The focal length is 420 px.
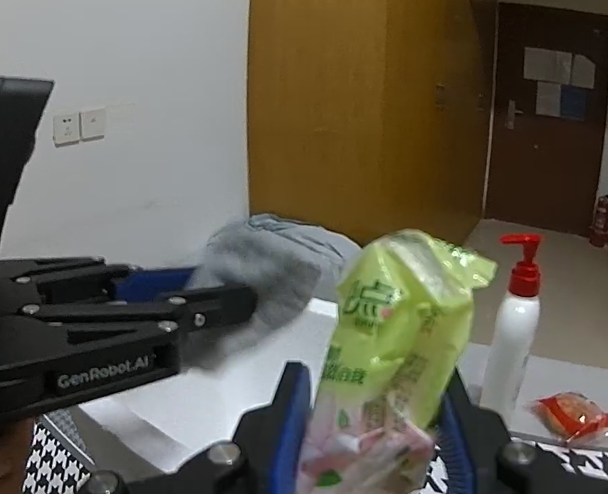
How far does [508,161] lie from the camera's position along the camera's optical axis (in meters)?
3.407

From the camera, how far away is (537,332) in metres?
1.838

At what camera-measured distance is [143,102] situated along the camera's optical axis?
1224 millimetres

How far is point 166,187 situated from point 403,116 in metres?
0.917

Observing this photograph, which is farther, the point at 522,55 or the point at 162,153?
the point at 522,55

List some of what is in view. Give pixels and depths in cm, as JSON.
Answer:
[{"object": "green plastic tissue pack", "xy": [402, 328], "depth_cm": 9.3}]

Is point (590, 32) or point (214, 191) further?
point (590, 32)

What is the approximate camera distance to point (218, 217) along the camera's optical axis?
5.376 feet

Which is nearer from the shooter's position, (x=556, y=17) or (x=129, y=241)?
(x=129, y=241)

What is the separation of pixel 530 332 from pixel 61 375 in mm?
340

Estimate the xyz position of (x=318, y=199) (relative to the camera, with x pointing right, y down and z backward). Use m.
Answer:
(0.052, -0.182, -1.605)

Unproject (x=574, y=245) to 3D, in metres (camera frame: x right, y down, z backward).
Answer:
(2.227, -0.035, -2.966)

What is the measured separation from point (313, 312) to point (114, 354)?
182 millimetres

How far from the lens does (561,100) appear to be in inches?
117.39

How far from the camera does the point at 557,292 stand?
7.304 ft

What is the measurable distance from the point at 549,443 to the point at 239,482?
0.388 metres

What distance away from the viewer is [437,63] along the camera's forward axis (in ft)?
5.881

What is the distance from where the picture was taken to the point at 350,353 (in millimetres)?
94
